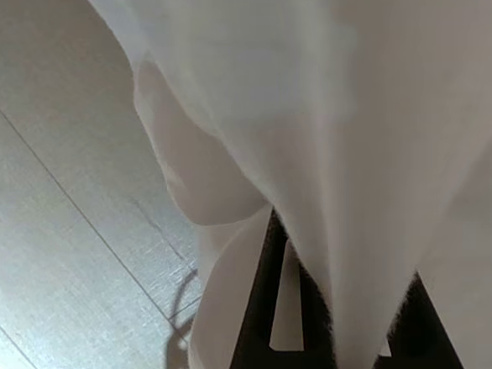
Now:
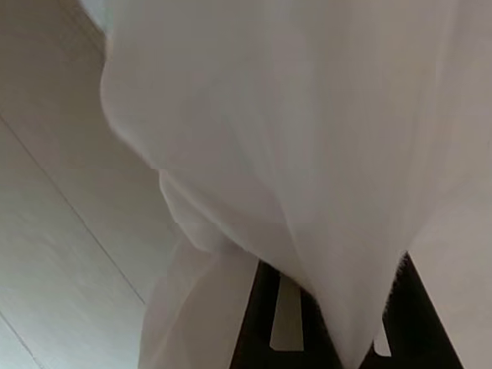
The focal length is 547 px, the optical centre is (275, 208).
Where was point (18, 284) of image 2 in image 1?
out of view
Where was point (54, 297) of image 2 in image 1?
out of view
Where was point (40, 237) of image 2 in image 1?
out of view
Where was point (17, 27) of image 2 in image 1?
out of view
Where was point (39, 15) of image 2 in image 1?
out of view
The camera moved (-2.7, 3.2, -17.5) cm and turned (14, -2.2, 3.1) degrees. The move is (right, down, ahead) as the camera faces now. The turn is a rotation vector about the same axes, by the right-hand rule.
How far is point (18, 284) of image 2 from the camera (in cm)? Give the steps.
In image 1: out of view, so can't triangulate
Depth: about 92.7 cm
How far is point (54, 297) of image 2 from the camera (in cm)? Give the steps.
In image 1: out of view, so can't triangulate
Depth: about 92.4 cm
